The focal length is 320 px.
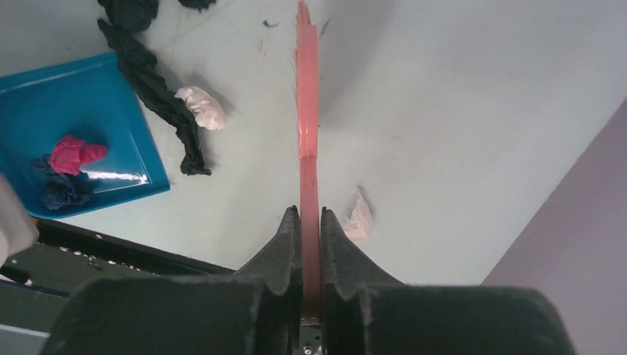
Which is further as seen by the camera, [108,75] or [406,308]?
[108,75]

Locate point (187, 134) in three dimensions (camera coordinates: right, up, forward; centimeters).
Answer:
(-11.6, 3.9, 28.6)

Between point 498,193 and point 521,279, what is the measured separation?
132 mm

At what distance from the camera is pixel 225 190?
12.60 inches

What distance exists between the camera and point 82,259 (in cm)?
33.0

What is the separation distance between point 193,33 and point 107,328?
27.8cm

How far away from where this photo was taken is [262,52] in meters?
0.27

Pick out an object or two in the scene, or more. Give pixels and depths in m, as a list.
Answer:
- black twisted scrap (159,97): 0.273 m

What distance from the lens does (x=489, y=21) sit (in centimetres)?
28.4

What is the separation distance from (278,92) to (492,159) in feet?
0.78

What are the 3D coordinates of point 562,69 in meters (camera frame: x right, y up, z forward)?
(0.242, 0.106, 0.310)

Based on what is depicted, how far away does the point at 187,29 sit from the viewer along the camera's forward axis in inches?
10.19

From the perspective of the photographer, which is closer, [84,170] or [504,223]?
[84,170]

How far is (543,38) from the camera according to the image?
0.30 meters

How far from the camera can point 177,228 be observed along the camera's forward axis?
33.1cm

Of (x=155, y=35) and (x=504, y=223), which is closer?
(x=155, y=35)

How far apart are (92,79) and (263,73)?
0.14m

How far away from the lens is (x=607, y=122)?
341mm
